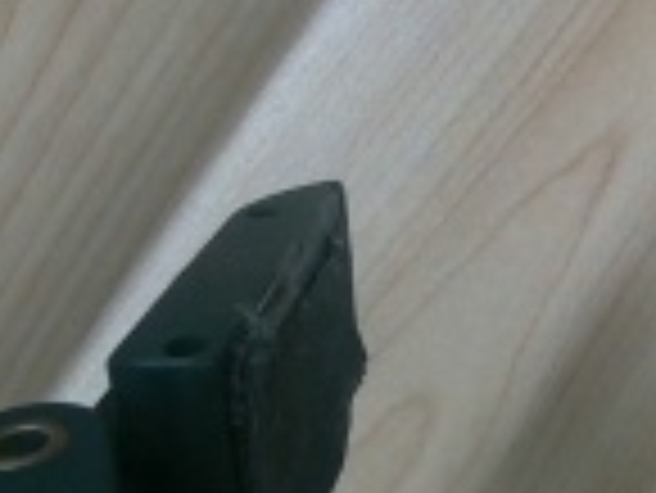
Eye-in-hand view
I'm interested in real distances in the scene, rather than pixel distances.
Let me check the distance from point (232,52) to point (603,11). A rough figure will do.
6 cm.
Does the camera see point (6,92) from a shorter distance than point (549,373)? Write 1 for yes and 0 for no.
0
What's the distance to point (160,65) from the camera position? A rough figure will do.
16 cm.
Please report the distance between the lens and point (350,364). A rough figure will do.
11 cm.
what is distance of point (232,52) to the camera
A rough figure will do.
16 cm.
